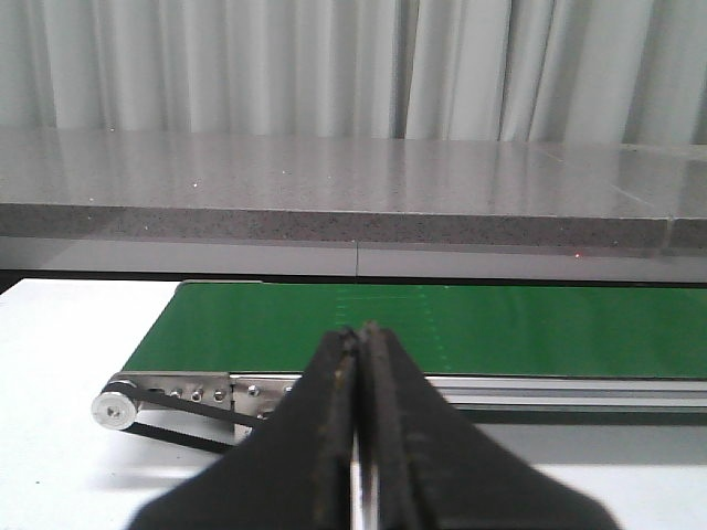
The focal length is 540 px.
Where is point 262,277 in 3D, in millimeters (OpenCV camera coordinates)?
(-118, 47, 691)

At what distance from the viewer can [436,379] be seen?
0.369 meters

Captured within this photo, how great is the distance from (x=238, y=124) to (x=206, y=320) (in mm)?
905

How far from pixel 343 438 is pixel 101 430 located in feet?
1.336

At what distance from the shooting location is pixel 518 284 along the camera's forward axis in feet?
2.271

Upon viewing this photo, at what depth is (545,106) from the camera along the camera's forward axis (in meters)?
1.269

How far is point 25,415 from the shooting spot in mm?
431

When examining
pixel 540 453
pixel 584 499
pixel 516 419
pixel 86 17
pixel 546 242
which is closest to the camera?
pixel 584 499

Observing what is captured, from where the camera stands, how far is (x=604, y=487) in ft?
1.209

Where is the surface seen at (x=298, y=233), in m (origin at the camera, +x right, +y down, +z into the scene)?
(-0.068, -0.009, 0.660)

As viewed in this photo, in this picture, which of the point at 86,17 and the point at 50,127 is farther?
the point at 50,127

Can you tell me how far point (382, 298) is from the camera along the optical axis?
1.586ft

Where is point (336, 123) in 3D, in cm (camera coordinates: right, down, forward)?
(-4.3, -27.7, 127.8)

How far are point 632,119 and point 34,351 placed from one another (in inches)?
51.26

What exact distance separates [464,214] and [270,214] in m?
0.233

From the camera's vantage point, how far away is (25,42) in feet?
3.777

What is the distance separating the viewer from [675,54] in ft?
4.096

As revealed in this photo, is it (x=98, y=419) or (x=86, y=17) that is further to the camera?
(x=86, y=17)

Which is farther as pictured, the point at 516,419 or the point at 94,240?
the point at 94,240

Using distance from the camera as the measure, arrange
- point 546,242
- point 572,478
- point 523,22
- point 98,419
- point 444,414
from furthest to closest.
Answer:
point 523,22 → point 546,242 → point 572,478 → point 98,419 → point 444,414

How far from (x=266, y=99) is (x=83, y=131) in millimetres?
420

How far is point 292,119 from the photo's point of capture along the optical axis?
1272 mm

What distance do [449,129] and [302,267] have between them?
0.735 m
